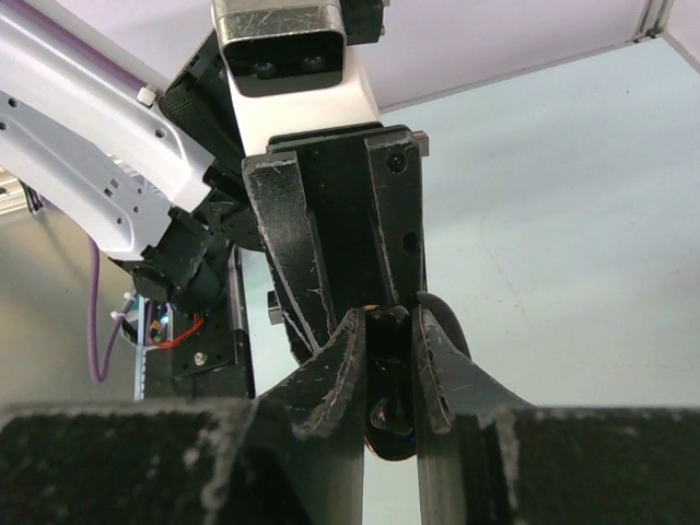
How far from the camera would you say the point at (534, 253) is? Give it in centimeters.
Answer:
Roughly 54 centimeters
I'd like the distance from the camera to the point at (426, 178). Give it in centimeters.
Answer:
Roughly 64 centimeters
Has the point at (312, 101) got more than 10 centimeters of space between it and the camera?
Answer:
Yep
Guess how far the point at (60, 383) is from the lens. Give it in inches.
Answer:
Roughly 23 inches
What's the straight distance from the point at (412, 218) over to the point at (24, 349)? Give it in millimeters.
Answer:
Roughly 620 millimeters
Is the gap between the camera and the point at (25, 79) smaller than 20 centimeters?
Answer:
Nope
